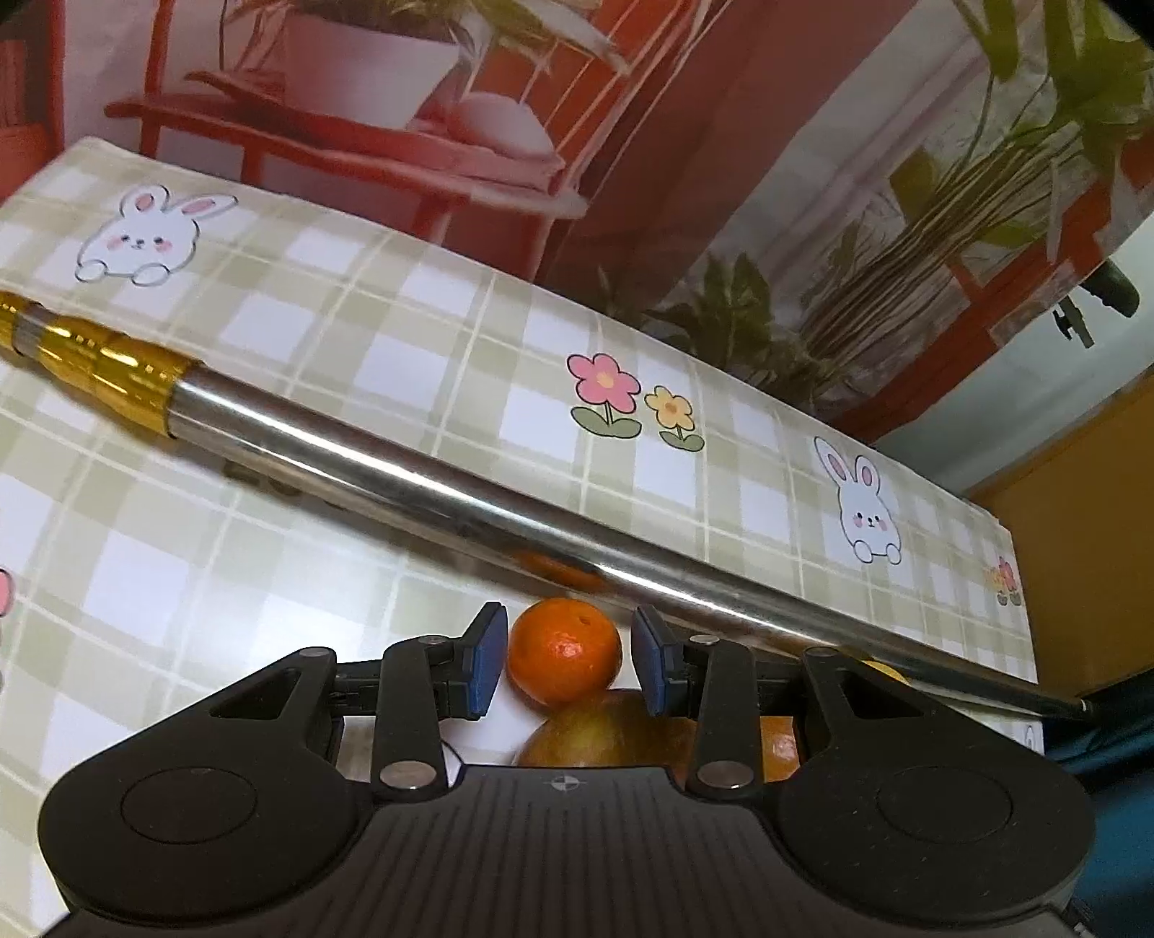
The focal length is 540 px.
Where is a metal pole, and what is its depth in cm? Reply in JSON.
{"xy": [166, 392], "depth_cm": 14.3}
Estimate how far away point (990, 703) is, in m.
0.279
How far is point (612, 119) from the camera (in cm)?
33.9
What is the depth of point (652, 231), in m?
0.431
